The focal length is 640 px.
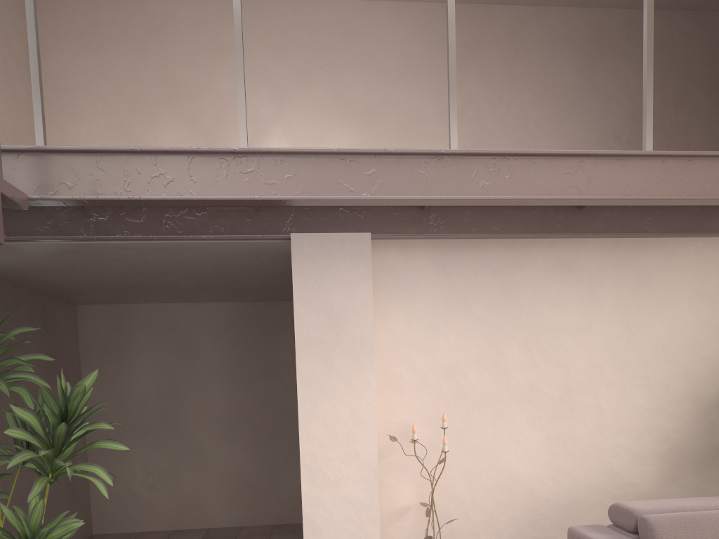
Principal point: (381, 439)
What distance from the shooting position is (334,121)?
504 cm

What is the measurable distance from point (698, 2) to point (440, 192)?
4208 millimetres

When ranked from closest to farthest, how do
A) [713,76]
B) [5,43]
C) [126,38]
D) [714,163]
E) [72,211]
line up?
[714,163], [72,211], [5,43], [126,38], [713,76]

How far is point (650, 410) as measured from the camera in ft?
11.9

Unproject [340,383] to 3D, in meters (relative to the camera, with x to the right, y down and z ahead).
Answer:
(-0.21, -0.28, 3.23)

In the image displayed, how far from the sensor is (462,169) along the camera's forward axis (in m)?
2.69

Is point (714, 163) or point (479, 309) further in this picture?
point (479, 309)

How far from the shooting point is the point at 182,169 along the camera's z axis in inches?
101

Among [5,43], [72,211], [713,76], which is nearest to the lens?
[72,211]

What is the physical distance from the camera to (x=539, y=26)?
203 inches

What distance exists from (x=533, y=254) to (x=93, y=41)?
12.6ft

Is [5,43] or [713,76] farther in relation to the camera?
[713,76]

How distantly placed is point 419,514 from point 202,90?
3.76 m

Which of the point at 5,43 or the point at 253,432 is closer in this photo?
the point at 5,43

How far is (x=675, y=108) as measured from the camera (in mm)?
5330

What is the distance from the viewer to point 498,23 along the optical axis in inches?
201

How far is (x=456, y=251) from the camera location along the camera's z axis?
3419 millimetres

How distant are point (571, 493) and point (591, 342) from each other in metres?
0.85

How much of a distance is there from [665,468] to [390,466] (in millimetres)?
1595

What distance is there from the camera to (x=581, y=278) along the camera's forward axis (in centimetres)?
351

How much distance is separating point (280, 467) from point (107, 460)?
1.52m

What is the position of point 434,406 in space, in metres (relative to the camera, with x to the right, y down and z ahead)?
(0.29, -0.18, 3.48)

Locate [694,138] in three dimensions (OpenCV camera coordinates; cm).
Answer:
(265, -254, 537)
